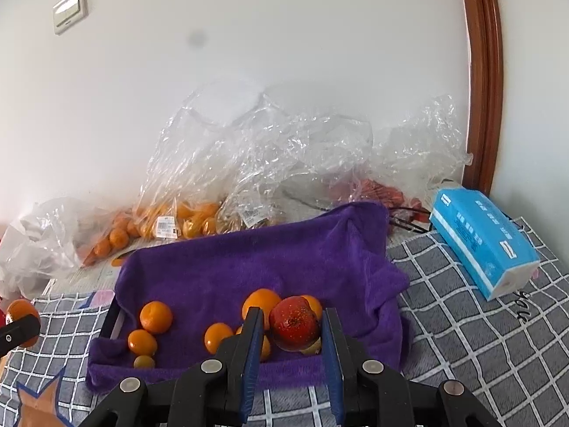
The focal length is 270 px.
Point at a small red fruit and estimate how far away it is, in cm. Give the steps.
Pixel: (293, 319)
Opposite edges: (273, 331), (316, 316)
Span in pixels = √((316 - 273)² + (331 - 316)²) = 46 px
Actual span ≈ 1.9 cm
Distance from the camera = focal length · actual span / span in pixels = 270 · 1.9 / 46 = 11.2 cm
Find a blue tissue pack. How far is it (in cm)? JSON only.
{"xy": [497, 255], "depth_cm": 23.2}
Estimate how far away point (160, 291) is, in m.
0.341
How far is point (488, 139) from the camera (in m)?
0.431
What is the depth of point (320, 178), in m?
0.364
